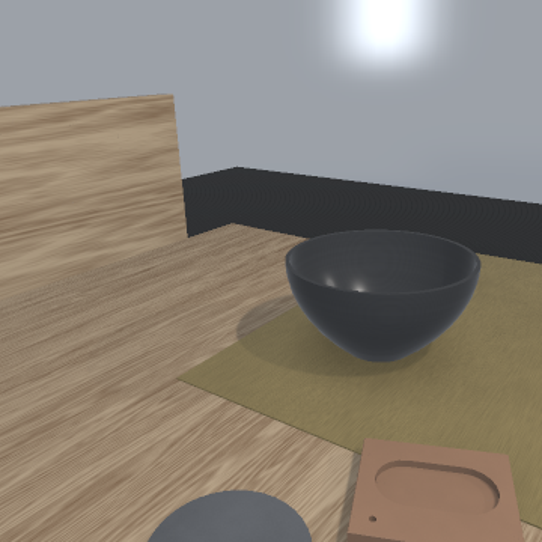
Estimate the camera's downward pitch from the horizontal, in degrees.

21

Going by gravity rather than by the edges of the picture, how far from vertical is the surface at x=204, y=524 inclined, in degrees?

90

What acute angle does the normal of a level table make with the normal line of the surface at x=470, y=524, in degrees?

0

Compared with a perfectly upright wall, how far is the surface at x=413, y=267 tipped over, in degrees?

24

